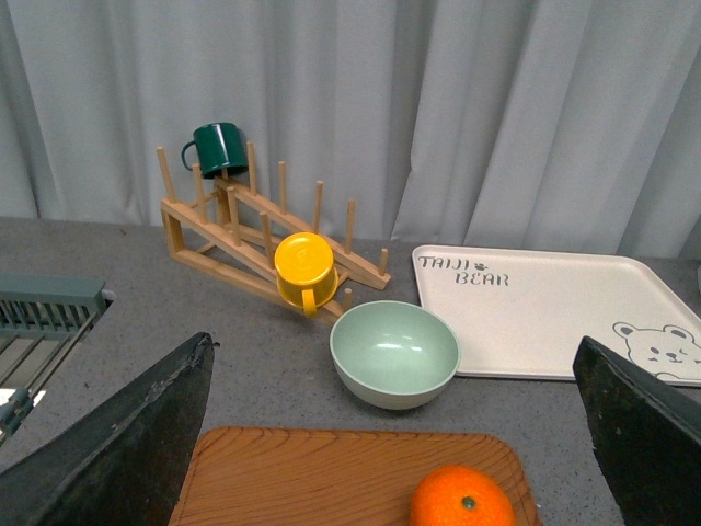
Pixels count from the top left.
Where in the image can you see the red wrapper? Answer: No red wrapper in view, so I can't say.
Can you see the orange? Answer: Yep
